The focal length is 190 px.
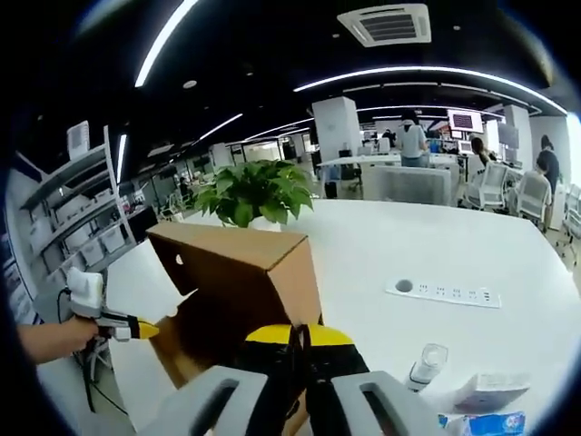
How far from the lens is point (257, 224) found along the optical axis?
1.895 feet

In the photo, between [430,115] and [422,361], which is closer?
[422,361]

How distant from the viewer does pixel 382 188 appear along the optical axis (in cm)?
98.4

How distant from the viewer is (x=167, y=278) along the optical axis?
576mm

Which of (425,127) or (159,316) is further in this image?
(425,127)

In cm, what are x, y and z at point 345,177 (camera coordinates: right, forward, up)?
(111.2, 446.7, 138.6)

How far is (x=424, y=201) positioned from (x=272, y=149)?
5893 mm

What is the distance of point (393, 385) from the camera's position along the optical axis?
4.6 centimetres

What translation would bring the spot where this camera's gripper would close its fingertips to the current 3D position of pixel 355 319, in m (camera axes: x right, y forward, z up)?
(0.093, 0.198, -0.105)

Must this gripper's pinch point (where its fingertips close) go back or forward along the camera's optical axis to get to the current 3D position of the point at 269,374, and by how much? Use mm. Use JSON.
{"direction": "back", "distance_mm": 69}

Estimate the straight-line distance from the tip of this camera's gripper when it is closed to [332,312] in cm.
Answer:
25.4

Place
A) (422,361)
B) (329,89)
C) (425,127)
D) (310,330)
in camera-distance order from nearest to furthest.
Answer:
(310,330)
(422,361)
(329,89)
(425,127)

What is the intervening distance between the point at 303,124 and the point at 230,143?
2.577 m

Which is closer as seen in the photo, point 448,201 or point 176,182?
point 448,201

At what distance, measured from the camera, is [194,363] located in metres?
0.261

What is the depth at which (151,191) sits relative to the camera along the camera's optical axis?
4.834 metres

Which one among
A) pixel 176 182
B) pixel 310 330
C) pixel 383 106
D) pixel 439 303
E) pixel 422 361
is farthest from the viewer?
pixel 176 182

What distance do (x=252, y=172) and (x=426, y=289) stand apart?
0.528 metres

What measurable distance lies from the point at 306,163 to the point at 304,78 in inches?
113.64

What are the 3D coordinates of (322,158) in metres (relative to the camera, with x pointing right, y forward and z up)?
(0.689, 5.472, 2.294)

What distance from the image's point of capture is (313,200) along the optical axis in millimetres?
1104

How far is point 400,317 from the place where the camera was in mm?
299

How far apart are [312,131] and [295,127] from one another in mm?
588

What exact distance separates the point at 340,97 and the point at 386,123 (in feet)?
6.462

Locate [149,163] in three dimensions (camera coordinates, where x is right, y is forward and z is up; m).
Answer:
(-5.068, 4.636, 2.396)

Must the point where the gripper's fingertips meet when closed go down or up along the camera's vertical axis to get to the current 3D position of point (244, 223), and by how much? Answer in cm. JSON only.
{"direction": "up", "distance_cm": 8.1}

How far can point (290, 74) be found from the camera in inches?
113.02
